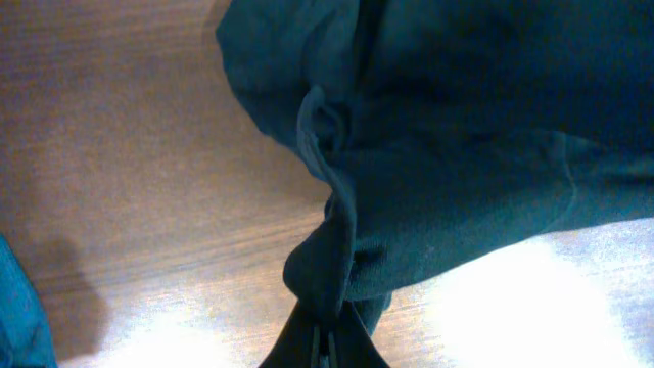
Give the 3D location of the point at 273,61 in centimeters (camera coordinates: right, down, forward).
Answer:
(-4.2, -9.4, 25.4)

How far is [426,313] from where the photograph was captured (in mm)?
283

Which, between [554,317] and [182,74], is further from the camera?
[554,317]

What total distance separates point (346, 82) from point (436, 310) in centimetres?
20.6

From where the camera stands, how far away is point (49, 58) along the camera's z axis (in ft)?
0.790

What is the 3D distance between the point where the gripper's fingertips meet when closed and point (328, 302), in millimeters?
16

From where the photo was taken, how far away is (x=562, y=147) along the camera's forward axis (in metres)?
0.261

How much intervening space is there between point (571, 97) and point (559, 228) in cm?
10.8

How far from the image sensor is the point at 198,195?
259mm

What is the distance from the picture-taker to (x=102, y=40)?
0.791ft

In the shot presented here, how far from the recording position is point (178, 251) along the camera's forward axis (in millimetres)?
264

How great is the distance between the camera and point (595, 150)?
265 millimetres

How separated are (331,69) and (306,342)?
0.761 feet

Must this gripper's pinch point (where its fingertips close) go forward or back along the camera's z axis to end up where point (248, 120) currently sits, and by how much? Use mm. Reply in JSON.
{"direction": "forward", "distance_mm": 159}

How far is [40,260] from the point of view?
0.850ft

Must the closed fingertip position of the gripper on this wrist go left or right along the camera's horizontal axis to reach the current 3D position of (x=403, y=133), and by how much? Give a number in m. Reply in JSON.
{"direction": "right", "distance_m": 0.061}

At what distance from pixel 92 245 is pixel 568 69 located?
406 millimetres

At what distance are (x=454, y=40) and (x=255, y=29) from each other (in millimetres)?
155

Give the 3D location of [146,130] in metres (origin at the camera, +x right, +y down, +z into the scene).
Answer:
(-0.138, -0.042, 0.251)

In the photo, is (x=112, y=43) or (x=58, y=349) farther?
(x=58, y=349)

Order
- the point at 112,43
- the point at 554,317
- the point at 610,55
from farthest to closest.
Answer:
1. the point at 554,317
2. the point at 610,55
3. the point at 112,43

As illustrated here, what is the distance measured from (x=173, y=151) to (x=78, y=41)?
10.3 centimetres

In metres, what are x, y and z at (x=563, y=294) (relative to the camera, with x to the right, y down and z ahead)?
(0.207, 0.097, 0.288)

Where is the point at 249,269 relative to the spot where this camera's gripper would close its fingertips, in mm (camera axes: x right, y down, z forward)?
(-62, 35, 174)

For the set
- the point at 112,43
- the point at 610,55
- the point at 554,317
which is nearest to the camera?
the point at 112,43

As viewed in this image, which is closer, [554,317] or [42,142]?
[42,142]

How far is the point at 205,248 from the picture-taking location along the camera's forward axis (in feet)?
0.870
